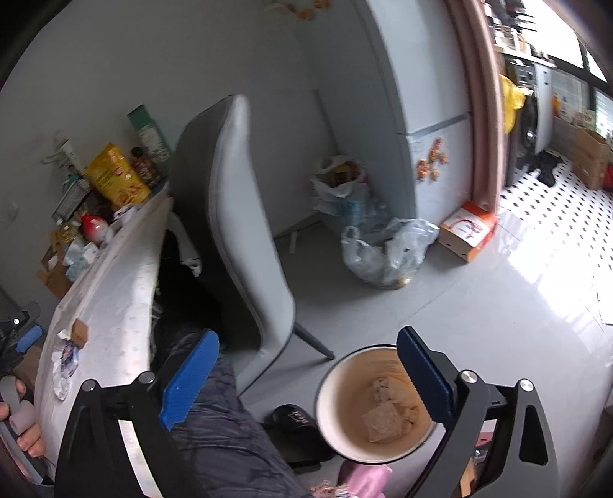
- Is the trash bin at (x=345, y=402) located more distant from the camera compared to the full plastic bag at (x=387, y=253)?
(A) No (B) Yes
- A
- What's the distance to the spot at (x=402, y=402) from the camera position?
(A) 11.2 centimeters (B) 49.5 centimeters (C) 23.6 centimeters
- B
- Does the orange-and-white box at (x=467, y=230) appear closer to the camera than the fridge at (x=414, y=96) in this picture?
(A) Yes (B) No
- B
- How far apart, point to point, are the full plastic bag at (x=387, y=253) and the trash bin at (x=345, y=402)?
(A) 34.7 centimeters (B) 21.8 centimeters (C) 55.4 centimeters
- C
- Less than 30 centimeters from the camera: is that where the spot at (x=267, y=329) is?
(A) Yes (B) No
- B
